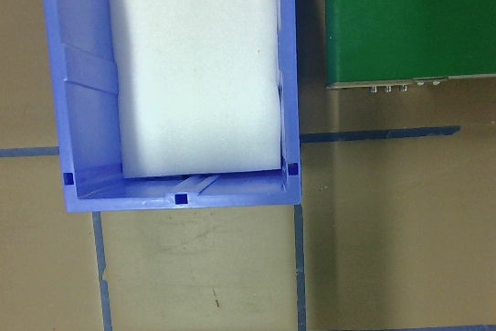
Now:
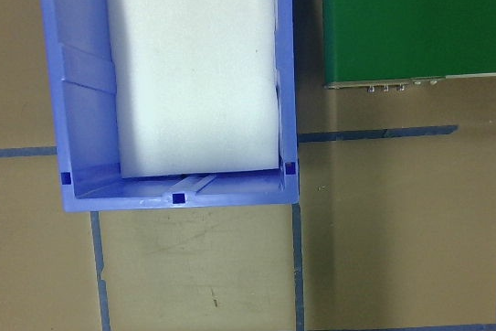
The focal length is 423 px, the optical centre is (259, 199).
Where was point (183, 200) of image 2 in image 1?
[185, 201]
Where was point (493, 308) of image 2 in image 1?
[495, 309]
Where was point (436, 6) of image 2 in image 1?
[439, 7]
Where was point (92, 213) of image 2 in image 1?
[94, 214]
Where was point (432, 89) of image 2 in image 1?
[435, 89]
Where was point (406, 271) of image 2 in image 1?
[407, 271]
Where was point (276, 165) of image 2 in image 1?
[278, 166]
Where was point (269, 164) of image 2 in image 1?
[271, 164]
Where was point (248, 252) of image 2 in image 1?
[249, 253]
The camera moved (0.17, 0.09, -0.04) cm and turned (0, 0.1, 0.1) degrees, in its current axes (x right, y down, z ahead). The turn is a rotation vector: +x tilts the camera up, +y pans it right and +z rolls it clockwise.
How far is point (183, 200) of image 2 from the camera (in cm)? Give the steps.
Same point in image 1: (185, 201)
Lens distortion: small
Without the rotation = (185, 201) rotated by (0, -0.1, -0.1) degrees = (184, 201)
Parallax in x = 184 - 183 = 1 px, too small to triangulate
Estimated depth: about 34.9 cm
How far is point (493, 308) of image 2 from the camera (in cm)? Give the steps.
Same point in image 1: (495, 309)
Lens distortion: small
Without the rotation = (495, 309) rotated by (0, -0.1, -0.1) degrees = (494, 308)
Parallax in x = 494 - 493 = 1 px, too small to triangulate
Estimated depth: about 49.1 cm
